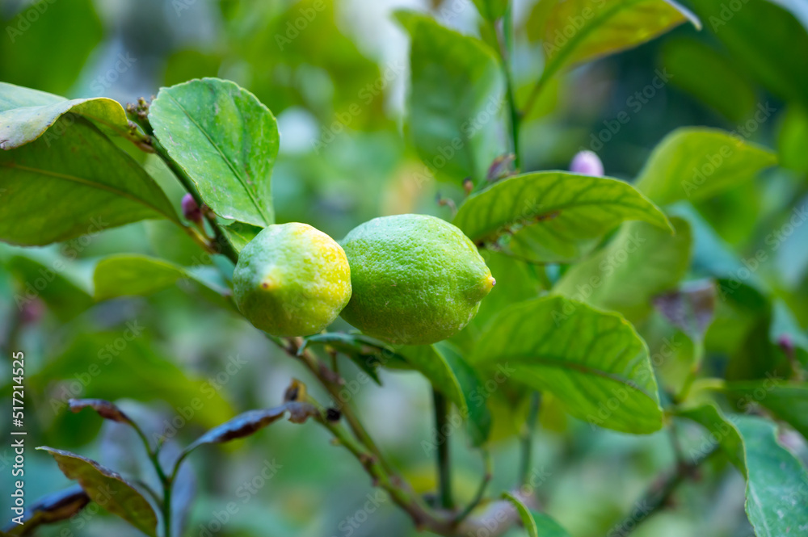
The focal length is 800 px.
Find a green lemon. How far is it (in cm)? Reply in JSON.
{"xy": [414, 279], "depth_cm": 32.6}
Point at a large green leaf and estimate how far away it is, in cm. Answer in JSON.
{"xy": [553, 213], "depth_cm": 40.2}
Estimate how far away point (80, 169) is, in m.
0.390
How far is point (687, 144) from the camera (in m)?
0.479
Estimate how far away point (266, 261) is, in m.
0.305
